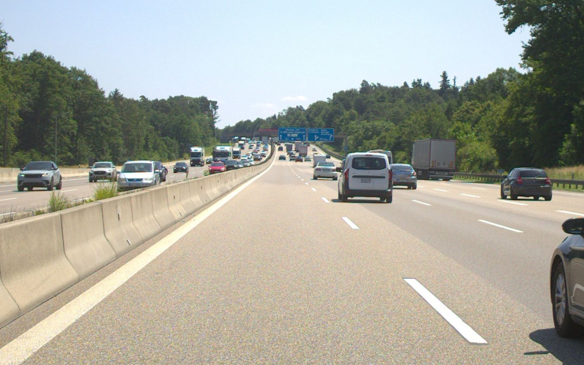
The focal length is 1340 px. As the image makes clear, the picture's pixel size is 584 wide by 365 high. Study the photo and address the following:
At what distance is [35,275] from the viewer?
43.7 ft

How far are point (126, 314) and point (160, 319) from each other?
1.53 feet

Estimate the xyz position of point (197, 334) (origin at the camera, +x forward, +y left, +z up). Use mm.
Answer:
(11355, 800, -1281)

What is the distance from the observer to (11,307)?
11.7 metres

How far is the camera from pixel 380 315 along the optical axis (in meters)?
12.8

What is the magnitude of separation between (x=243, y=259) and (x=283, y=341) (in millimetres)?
8501

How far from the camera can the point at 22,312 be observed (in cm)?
1205

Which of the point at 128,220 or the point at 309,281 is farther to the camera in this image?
the point at 128,220

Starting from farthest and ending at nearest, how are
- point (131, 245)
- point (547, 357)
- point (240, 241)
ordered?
point (240, 241) > point (131, 245) > point (547, 357)

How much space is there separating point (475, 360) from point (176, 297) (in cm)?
483

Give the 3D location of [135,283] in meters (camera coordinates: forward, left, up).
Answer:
(15.66, 1.82, -1.17)

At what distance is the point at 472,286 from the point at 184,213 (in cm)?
1442

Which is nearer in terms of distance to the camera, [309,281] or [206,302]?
[206,302]

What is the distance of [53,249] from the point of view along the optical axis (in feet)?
47.7

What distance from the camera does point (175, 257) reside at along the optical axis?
19398 millimetres

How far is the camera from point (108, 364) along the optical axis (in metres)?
9.69

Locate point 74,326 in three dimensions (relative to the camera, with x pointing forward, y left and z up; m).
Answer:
(11.76, 1.91, -1.25)

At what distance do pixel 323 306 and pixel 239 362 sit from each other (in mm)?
3736

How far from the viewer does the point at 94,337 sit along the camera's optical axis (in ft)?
36.2

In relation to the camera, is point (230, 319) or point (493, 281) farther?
point (493, 281)

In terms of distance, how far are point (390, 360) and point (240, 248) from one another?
11701mm

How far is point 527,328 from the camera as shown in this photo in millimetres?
12123

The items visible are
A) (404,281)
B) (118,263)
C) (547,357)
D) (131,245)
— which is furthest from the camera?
(131,245)
